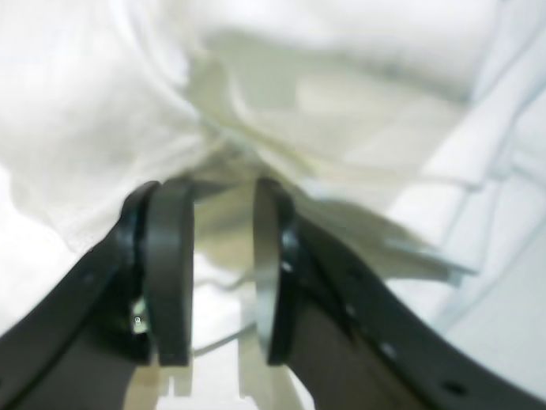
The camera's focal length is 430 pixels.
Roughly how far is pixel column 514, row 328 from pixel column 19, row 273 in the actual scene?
21 cm.
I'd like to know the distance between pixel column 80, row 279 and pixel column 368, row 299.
5 cm.
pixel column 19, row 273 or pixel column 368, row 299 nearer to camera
Pixel column 368, row 299.
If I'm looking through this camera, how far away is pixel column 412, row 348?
6 cm.
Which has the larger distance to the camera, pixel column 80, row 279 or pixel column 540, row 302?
Pixel column 540, row 302.
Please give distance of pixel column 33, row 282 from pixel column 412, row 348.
17 cm.
